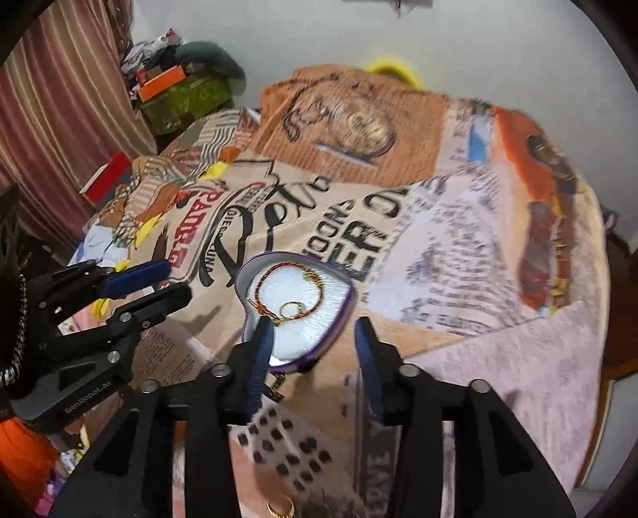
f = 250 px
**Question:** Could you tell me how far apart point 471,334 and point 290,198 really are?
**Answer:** about 26 cm

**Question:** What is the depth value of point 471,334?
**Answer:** about 15 cm

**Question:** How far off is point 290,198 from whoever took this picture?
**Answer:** about 31 cm

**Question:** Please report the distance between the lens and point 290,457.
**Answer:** about 13 cm

